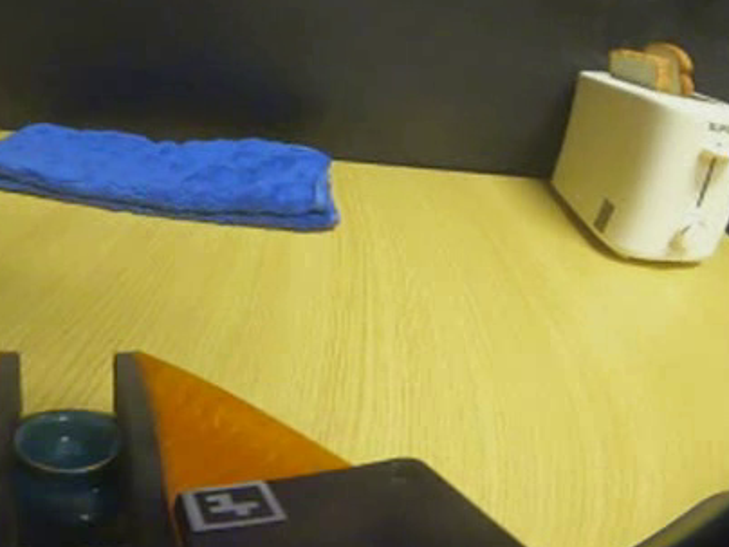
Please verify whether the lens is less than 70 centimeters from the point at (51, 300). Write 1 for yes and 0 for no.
1
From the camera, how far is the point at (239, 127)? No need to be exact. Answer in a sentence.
The camera sees the point at (239, 127) at a depth of 58 centimeters.
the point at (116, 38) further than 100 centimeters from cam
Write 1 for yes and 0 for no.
0
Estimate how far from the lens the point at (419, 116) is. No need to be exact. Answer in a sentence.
The distance between the camera and the point at (419, 116) comes out to 59 centimeters.
